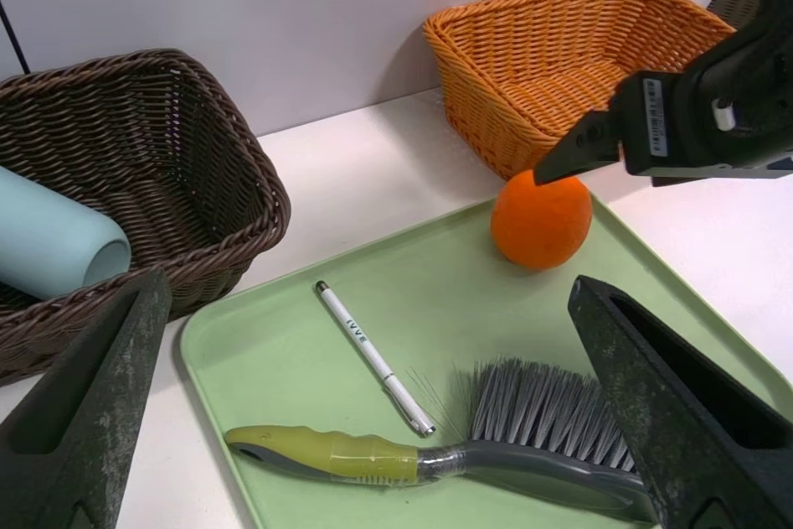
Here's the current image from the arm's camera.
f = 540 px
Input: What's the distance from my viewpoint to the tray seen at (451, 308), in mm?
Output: approximately 414 mm
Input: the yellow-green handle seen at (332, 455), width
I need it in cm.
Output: approximately 2.5 cm
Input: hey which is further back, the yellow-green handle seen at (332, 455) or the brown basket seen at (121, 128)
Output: the brown basket
